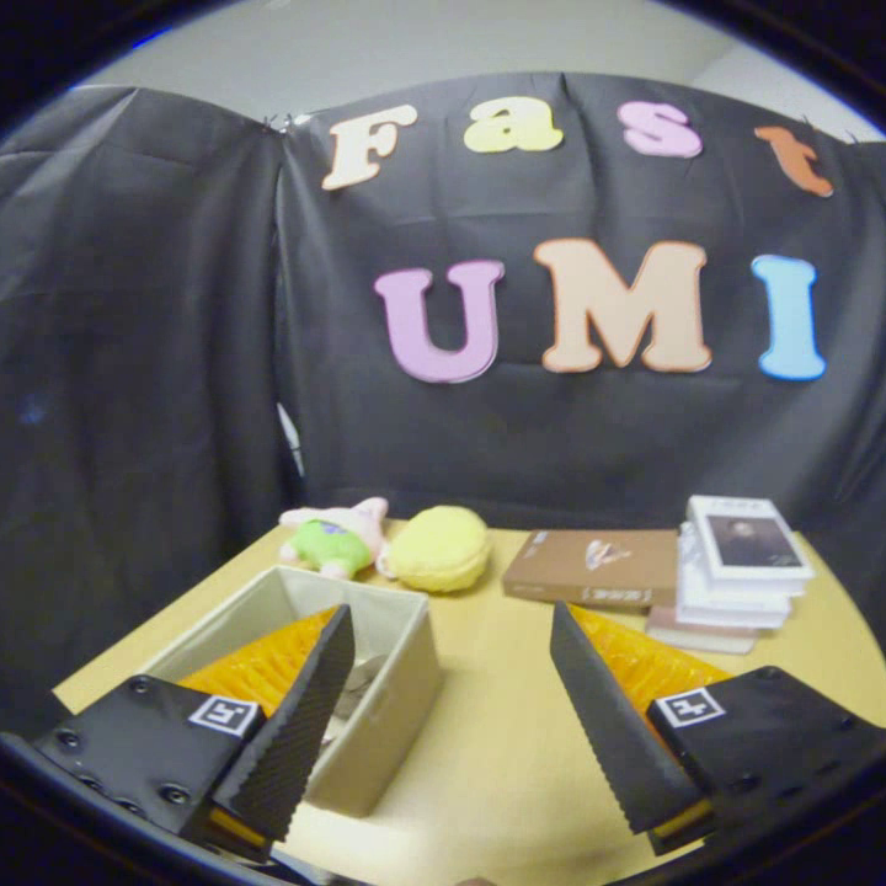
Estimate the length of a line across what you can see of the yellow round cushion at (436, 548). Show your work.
Physical size ~ 15.5 cm
Edges: (388, 548), (490, 548)
Size in the image = 490 - 388 = 102 px
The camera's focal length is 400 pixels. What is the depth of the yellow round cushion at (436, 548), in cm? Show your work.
Depth = focal length * physical size / size in the image = 400 * 15.5 / 102 = 60.8 cm
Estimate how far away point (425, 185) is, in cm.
75.9
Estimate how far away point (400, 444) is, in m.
1.005
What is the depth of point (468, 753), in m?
0.313
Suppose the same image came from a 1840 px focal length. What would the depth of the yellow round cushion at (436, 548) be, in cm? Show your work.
Depth = focal length * physical size / size in the image = 1840 * 15.5 / 102 = 279.6 cm
